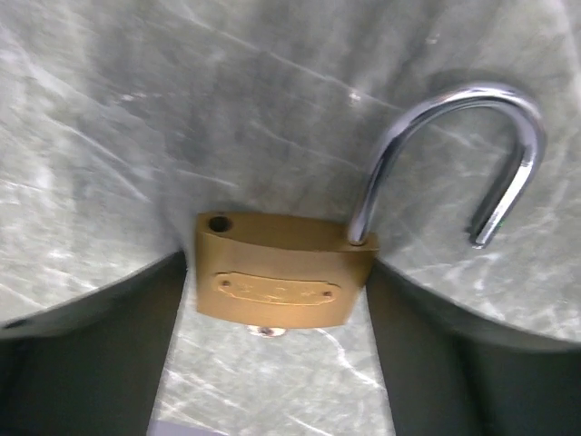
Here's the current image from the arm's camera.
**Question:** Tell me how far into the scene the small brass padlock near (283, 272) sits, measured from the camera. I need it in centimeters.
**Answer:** ~12.8 centimeters

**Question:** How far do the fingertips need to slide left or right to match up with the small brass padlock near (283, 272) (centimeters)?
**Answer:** right 0.4 centimeters

